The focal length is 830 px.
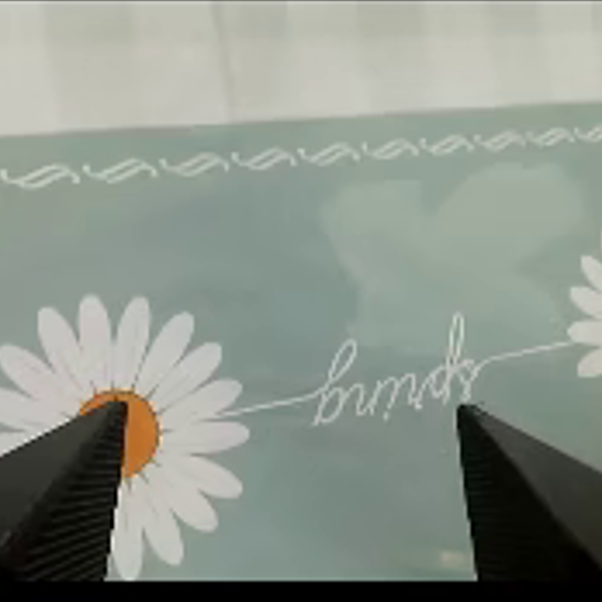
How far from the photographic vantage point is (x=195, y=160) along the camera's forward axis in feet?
1.273

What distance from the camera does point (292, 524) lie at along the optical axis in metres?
0.390

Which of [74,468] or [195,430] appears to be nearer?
[74,468]

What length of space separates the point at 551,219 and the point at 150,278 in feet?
0.760

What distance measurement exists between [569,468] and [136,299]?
0.294 metres

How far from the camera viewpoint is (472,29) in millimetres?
457

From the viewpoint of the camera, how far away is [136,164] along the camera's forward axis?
37.7 cm

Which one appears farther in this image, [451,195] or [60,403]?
[451,195]

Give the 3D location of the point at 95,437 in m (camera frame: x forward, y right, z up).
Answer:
(0.106, -0.026, -0.018)

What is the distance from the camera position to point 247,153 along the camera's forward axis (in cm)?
39.9

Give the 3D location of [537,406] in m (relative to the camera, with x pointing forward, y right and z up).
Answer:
(0.453, 0.129, -0.058)

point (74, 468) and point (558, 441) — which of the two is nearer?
point (74, 468)

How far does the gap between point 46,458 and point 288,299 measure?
304mm

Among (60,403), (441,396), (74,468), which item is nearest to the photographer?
(74,468)

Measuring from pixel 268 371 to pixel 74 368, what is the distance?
89 mm

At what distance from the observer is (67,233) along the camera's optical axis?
1.187 feet

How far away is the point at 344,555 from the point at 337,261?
0.143 meters

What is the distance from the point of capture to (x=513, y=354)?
1.475 ft

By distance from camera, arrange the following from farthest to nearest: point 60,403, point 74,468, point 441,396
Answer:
point 441,396
point 60,403
point 74,468

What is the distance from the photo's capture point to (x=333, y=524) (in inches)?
15.70

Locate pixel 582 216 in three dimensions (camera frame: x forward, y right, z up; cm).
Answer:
(47.7, 16.2, 4.9)

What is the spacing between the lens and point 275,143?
0.405 metres

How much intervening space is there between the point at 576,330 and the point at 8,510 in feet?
1.397
